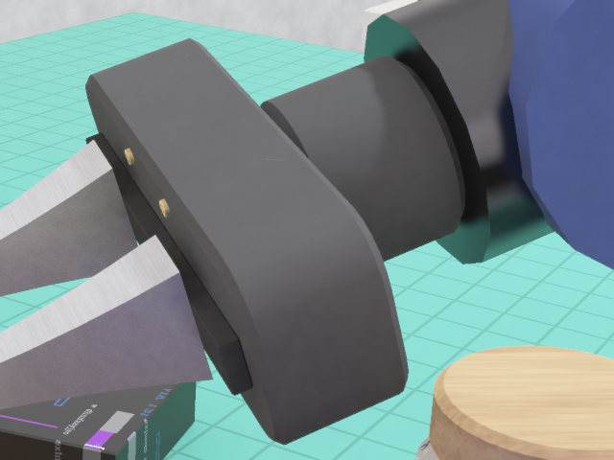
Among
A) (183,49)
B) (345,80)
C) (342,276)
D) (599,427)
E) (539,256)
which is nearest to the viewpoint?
(599,427)

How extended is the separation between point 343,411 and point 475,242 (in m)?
0.08

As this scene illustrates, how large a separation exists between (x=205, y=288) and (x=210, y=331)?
0.063 ft

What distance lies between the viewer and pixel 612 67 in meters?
0.38

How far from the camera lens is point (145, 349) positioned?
37.7cm

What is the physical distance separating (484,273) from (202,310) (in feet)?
1.51

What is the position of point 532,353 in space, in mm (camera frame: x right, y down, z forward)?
(53, 29, 338)

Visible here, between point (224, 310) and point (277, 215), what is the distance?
2.8 centimetres

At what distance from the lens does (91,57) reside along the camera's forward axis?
124.5 cm

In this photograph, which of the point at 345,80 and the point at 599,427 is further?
the point at 345,80

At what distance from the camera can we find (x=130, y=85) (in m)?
0.44

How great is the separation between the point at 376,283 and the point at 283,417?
4.1 centimetres

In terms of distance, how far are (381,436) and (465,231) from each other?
0.689 ft

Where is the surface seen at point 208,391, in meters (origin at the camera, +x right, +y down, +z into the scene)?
(-0.044, 0.073, 0.647)

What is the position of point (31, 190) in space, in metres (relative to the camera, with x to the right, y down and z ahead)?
(-0.083, -0.012, 0.431)

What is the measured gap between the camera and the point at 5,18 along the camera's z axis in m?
3.07

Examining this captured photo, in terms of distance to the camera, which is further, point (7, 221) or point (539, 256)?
point (539, 256)

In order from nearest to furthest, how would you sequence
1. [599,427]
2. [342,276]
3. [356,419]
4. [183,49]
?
1. [599,427]
2. [342,276]
3. [183,49]
4. [356,419]

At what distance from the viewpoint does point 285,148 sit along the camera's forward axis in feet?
1.27

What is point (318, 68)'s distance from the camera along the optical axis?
1.26m

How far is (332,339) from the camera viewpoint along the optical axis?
0.35 metres

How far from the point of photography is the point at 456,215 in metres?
0.41

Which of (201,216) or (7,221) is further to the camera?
(7,221)
